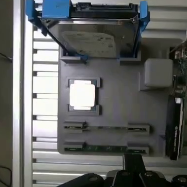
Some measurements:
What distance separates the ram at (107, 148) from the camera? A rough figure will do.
Close to 33 centimeters.
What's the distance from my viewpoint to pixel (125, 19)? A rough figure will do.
That's 19 centimeters.
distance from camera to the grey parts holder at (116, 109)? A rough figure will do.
I'd say 34 centimeters.
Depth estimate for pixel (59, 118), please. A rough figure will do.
The depth is 35 centimeters.
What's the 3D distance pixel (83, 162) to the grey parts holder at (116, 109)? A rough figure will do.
Looks like 12 centimeters.
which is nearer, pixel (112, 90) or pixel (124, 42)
Pixel (124, 42) is nearer the lens.
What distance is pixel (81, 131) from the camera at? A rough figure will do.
Depth: 32 centimeters.
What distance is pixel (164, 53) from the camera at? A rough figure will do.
Roughly 33 centimeters from the viewpoint.
